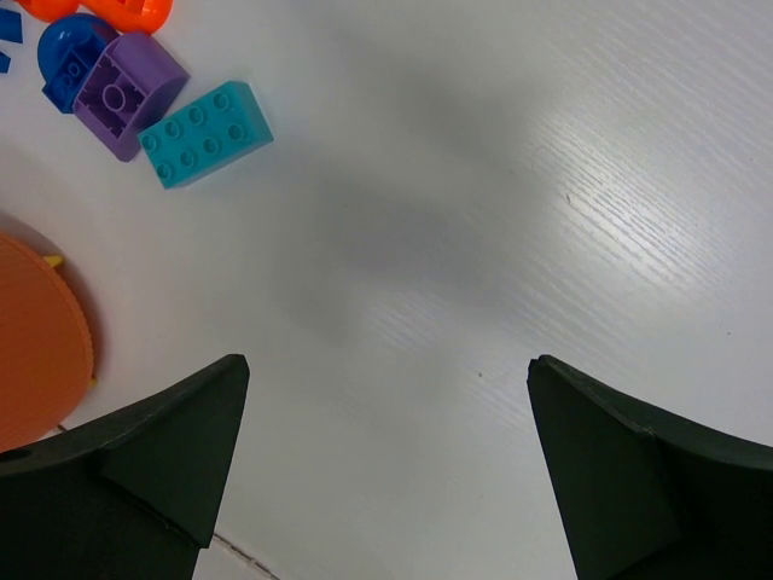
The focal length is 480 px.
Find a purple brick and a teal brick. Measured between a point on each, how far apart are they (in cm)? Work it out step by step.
Purple brick: at (135, 81), depth ≈ 23.8 cm
Teal brick: at (221, 127), depth ≈ 23.9 cm
Gap in the image plane ≈ 4.9 cm
Depth gap = 23.9 - 23.8 = 0.1 cm
Distance = √(gap in the image plane² + depth gap²) = √(4.9² + 0.1²) = 4.9 cm
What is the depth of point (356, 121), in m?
0.243
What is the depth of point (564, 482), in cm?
12.0
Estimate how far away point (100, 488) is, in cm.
7.4
